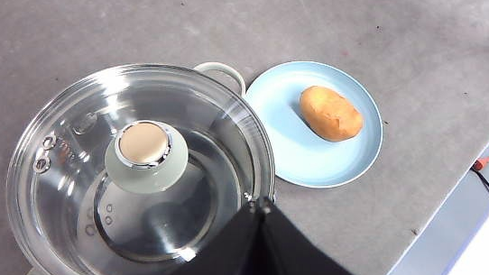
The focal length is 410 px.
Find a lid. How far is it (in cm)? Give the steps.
Position in the image: (140, 172)
Edge pixels: (25, 254), (233, 93)
Span in pixels = √((233 - 25)² + (254 - 93)²) = 263 px
Actual span ≈ 24.2 cm
Depth = focal length · actual span / span in pixels = 410 · 24.2 / 263 = 37.7 cm
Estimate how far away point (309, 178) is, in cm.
54.9
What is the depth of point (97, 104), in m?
0.43
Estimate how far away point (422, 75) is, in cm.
65.9
